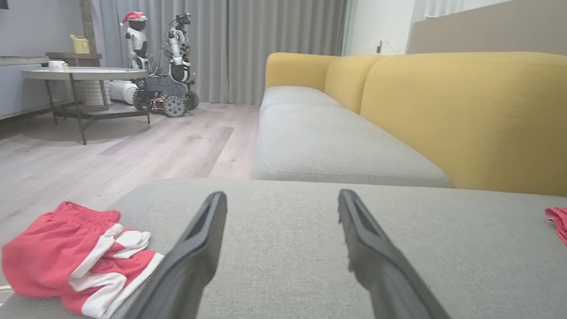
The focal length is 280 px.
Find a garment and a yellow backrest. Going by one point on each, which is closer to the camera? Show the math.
Garment: pixel (78, 260), depth ≈ 27.8 cm
Yellow backrest: pixel (498, 112), depth ≈ 70.6 cm
Depths: 27.8 < 70.6
Closer: garment
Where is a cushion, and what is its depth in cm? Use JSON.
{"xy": [320, 144], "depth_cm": 88.9}
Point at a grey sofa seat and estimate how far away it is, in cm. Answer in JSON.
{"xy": [549, 314], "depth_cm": 29.1}
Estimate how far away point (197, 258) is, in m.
0.078
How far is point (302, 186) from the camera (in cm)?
56.7
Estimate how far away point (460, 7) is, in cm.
172.0
